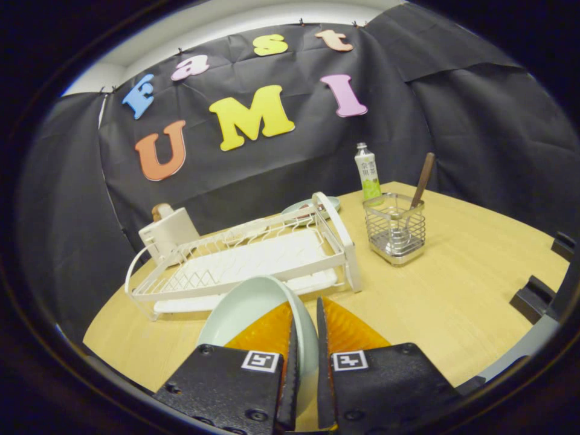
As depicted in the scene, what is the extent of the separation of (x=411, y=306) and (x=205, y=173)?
0.91m

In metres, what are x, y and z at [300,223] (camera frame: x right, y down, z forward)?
(0.029, 0.018, 0.540)

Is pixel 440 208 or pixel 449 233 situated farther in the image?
pixel 440 208

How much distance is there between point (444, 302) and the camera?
0.549ft

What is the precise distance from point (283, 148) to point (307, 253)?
60.0 centimetres

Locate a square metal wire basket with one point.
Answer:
[394, 229]

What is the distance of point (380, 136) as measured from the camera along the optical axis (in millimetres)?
797

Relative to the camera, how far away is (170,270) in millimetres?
515

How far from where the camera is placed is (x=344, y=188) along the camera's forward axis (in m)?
0.87

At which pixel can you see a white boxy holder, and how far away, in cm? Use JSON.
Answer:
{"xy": [168, 232], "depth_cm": 52.3}

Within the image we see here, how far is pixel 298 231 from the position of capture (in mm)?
533

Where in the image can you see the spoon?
[422,180]

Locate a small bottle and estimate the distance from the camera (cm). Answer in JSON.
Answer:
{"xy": [367, 172], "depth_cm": 51.9}

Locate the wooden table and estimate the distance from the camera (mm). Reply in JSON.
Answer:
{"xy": [461, 290], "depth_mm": 169}

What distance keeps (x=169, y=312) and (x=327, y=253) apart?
1.183 feet

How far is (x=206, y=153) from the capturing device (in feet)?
2.60

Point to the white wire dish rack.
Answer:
[243,265]

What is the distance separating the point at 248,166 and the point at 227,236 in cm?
45.6

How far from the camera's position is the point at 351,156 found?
82.5cm

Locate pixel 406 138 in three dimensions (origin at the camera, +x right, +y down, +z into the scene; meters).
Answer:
(0.583, -0.479, 0.788)

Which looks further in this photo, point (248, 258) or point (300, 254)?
point (248, 258)

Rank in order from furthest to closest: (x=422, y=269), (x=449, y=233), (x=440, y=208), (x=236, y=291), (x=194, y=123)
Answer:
(x=194, y=123)
(x=440, y=208)
(x=449, y=233)
(x=422, y=269)
(x=236, y=291)

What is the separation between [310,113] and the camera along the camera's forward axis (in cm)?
76.2
